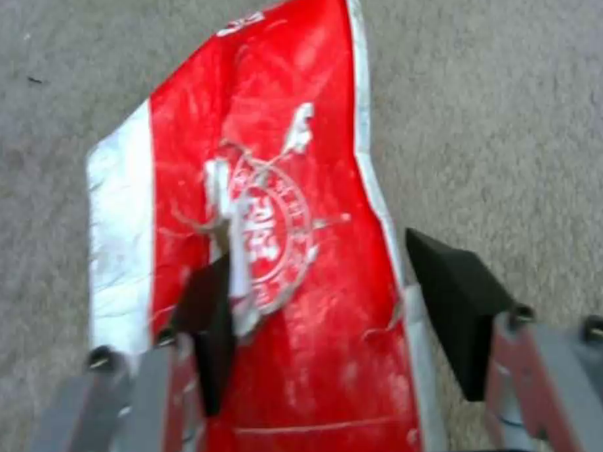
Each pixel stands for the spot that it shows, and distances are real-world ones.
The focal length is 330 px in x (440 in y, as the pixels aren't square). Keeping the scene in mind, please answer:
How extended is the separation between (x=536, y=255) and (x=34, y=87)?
0.27 m

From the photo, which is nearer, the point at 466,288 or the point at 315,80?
the point at 466,288

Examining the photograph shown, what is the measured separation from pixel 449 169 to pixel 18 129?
225 millimetres

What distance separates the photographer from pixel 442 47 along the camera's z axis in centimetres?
19.3

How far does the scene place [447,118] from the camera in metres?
0.18

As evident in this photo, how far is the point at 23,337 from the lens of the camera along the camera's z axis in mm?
141

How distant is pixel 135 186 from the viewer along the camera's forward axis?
4.82 inches

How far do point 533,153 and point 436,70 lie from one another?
2.47 inches

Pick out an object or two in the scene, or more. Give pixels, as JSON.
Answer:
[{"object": "crumpled red-and-white wrapper", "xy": [272, 218]}]

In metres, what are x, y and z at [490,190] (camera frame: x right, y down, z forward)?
(0.099, -0.014, 0.168)

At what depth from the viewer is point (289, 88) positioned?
12.1 cm

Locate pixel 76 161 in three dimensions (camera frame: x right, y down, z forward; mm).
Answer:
(-114, -25, 165)

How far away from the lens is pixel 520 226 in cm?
16.3

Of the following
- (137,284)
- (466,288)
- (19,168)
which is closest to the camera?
(466,288)

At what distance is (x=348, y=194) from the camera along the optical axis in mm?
116

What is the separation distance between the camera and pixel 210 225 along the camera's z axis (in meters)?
0.12

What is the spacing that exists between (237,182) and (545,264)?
151 mm

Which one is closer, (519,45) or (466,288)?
(466,288)
